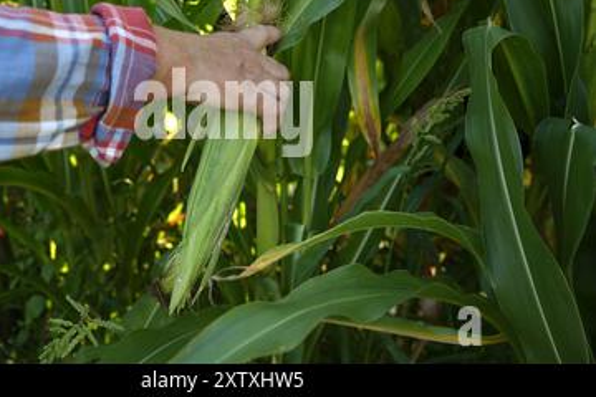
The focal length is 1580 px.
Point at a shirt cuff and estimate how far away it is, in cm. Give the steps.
Location: (121, 80)
Opposite edges: (105, 166), (133, 7)
Apparent span = sqrt((133 - 105)^2 + (166 - 7)^2) = 161 px
True span: about 13.3 cm
Depth = focal length * true span / apparent span = 1580 * 13.3 / 161 = 130.5 cm
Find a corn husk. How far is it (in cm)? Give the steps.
Location: (209, 212)
Opposite edges: (174, 311), (242, 114)
Apparent span = sqrt((242 - 174)^2 + (311 - 114)^2) = 208 px
True span: about 18.5 cm
Depth = focal length * true span / apparent span = 1580 * 18.5 / 208 = 140.5 cm
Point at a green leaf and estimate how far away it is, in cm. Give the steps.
Location: (514, 225)
Opposite edges: (467, 33), (553, 361)
Apparent span = sqrt((553 - 467)^2 + (361 - 33)^2) = 339 px
True span: about 31.2 cm
Depth = focal length * true span / apparent span = 1580 * 31.2 / 339 = 145.4 cm
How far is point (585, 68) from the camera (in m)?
1.603
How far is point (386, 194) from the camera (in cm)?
164.5
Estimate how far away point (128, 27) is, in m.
1.308
